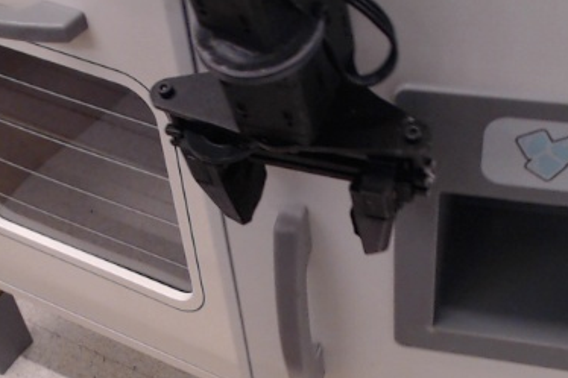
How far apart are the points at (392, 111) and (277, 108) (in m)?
0.042
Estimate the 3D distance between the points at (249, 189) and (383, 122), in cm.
8.2
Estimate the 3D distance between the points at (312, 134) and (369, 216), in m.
0.040
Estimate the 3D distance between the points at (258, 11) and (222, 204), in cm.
12.3
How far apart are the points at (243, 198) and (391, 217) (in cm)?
7.0
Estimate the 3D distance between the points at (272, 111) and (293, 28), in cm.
3.5
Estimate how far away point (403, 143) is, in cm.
30.5
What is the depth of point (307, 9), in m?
0.257
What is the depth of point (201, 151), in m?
0.335
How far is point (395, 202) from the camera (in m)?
0.329
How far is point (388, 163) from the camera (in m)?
0.316
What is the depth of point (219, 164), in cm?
34.1
